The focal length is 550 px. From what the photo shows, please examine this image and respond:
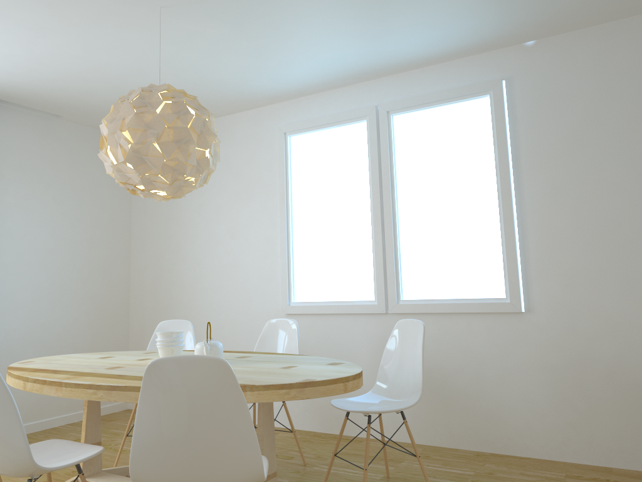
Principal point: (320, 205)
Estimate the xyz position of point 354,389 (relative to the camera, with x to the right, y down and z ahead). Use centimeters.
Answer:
(14, 77, 233)

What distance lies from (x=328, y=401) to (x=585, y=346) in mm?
1895

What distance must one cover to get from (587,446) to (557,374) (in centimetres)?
43

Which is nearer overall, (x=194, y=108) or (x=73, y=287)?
(x=194, y=108)

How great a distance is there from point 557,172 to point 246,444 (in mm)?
2728

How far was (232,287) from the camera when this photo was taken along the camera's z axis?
16.0 ft

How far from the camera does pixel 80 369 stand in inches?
109

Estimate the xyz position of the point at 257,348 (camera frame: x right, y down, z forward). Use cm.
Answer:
(-43, 96, 377)

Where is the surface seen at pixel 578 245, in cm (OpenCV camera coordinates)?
(161, 25, 348)

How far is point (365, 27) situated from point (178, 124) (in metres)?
1.41

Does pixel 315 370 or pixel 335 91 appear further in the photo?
pixel 335 91

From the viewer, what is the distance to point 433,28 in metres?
3.53

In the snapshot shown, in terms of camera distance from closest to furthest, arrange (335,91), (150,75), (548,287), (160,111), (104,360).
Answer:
1. (160,111)
2. (104,360)
3. (548,287)
4. (150,75)
5. (335,91)

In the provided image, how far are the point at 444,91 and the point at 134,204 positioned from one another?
3.35 metres

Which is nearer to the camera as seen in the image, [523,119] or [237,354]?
[237,354]

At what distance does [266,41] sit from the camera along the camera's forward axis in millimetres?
3642

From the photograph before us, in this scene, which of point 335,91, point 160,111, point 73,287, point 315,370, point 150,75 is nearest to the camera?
point 315,370

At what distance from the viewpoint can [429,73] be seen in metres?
4.13

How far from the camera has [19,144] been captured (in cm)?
473

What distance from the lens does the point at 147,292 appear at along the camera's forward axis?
543cm

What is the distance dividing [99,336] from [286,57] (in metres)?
3.19

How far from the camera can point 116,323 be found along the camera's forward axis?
5374 millimetres

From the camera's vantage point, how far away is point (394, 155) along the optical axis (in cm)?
421
